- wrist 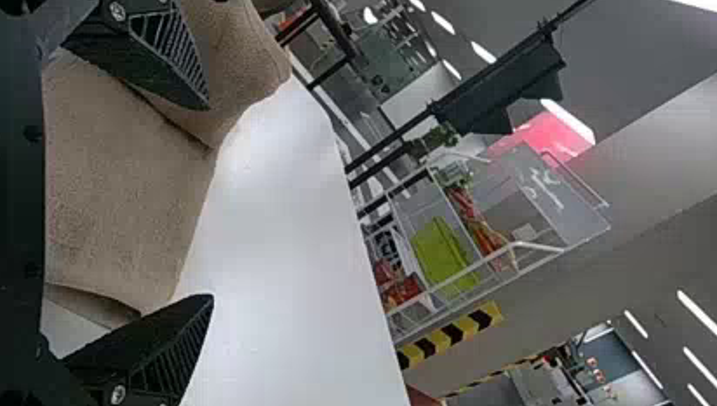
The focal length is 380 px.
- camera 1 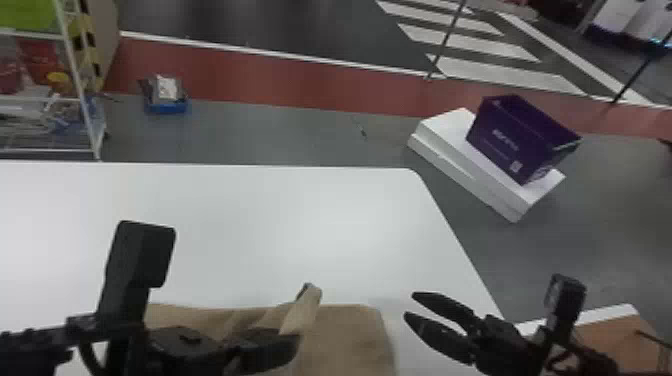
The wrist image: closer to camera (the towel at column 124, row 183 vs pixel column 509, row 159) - The towel at column 124, row 183
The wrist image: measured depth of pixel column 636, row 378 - 28.6 feet
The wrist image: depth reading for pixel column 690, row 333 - 19.0 feet
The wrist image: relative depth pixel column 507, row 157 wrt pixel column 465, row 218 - 1.2 feet
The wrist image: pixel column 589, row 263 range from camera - 6.7 feet
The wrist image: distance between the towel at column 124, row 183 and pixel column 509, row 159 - 7.1 feet
